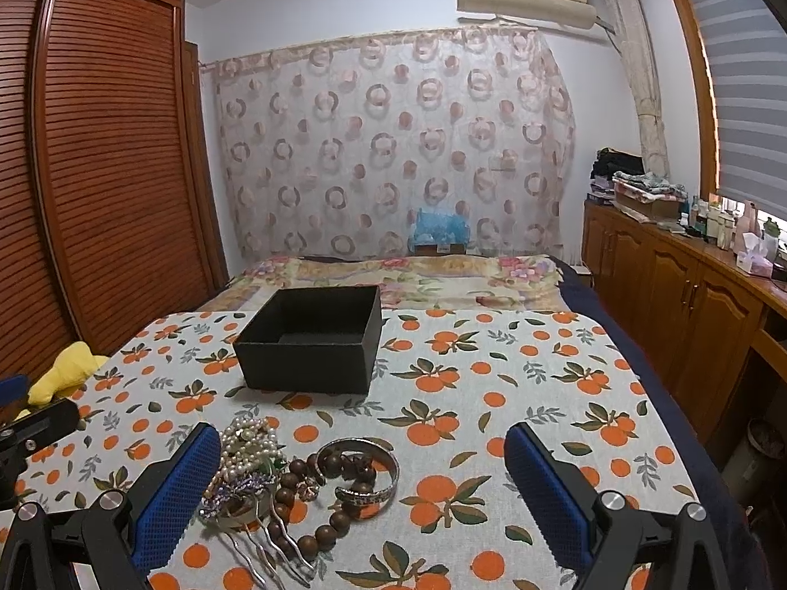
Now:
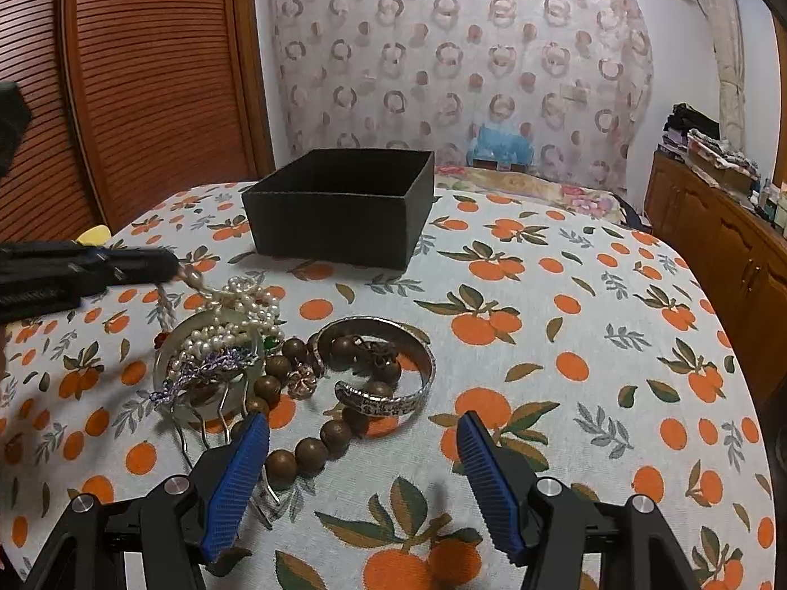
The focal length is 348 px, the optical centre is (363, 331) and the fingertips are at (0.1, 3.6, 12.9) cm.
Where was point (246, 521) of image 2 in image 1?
[290, 585]
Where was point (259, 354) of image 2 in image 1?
[274, 474]
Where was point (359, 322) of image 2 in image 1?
[342, 443]
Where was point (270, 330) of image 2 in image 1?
[276, 454]
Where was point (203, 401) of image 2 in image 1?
[237, 510]
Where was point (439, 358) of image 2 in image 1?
[401, 460]
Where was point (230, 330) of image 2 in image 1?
[247, 458]
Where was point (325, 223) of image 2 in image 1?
[303, 365]
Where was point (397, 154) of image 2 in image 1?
[349, 289]
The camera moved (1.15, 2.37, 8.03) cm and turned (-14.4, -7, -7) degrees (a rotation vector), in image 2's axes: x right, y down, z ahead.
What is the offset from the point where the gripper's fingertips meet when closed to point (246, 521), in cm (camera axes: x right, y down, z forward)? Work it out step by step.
Match in image 1: (290, 585)
Lens distortion: too large to triangulate
Depth by eye ≈ 12.5 cm
Right of the camera ≈ -4.9 cm
Down from the camera ≈ 8.1 cm
From the fingertips = (right, down, depth) - fingertips = (-4.9, 8.1, 12.5) - (0.1, 3.6, 12.9) = (-5.0, 4.5, -0.4) cm
Would the fingertips close on that exact spot? no
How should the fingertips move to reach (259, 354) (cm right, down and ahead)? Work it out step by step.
Match in image 1: (274, 474)
Lens distortion: too large to triangulate
Depth by eye ≈ 17.7 cm
Right of the camera ≈ -5.4 cm
Down from the camera ≈ 1.3 cm
From the fingertips = (right, down, depth) - fingertips = (-5.4, 1.3, 17.7) - (0.1, 3.6, 12.9) = (-5.5, -2.3, 4.8) cm
Would the fingertips close on that exact spot? no
